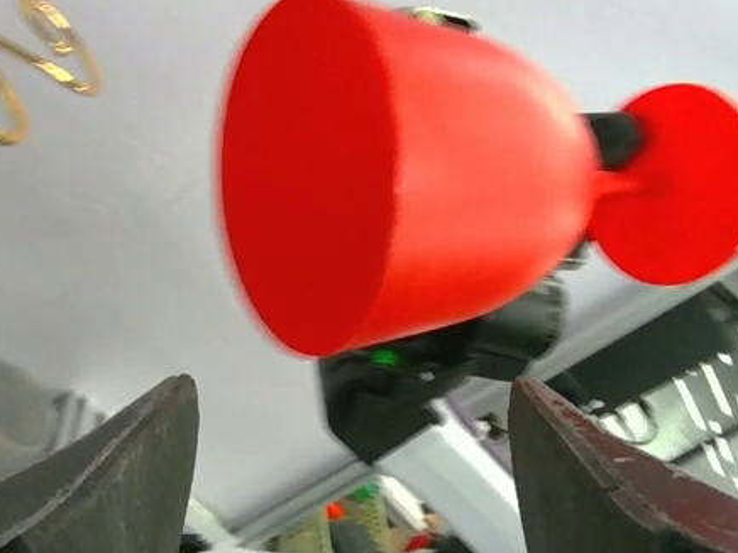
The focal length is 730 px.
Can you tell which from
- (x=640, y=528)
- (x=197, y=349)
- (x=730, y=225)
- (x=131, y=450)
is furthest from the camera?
(x=197, y=349)

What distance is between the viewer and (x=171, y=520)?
0.122 m

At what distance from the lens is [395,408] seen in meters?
0.437

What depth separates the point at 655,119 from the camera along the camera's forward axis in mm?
274

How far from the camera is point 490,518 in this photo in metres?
0.494

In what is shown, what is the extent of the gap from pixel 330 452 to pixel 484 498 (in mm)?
436

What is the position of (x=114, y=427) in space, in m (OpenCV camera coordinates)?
(-0.038, 0.023, 0.109)

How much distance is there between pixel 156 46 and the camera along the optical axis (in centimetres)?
63.3

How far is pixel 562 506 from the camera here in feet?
0.343

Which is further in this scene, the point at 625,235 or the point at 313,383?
the point at 313,383

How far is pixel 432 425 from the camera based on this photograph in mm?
455

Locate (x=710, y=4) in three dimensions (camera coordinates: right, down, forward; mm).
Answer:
(322, -257, 696)

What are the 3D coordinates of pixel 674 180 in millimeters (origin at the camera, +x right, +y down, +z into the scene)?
(112, -35, 270)

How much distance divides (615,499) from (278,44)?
0.424ft

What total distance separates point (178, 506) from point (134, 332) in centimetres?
67.7

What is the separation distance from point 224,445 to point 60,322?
24.3 centimetres

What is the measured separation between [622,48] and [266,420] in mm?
553

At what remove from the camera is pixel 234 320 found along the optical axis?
783 mm

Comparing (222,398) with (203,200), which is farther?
(222,398)

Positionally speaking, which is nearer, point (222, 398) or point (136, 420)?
point (136, 420)

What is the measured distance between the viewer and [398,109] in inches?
5.78

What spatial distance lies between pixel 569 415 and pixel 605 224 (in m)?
0.191

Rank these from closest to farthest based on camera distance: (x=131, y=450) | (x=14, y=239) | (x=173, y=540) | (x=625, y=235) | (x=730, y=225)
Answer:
(x=131, y=450) < (x=173, y=540) < (x=730, y=225) < (x=625, y=235) < (x=14, y=239)
